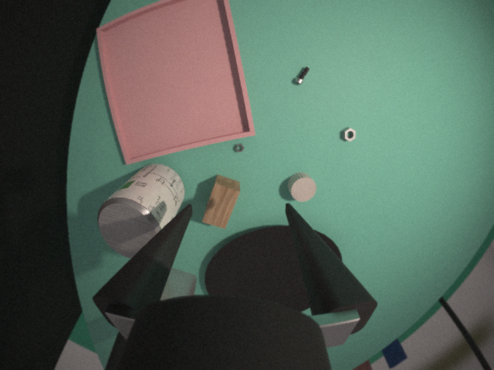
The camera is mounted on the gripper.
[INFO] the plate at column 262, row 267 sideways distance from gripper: 1.2 inches right.
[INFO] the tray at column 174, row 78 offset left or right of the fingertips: 3.1 inches left.
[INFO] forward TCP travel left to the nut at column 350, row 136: 4.6 inches.
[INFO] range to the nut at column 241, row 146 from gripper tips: 4.4 inches.
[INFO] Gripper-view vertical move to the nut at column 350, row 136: Up.
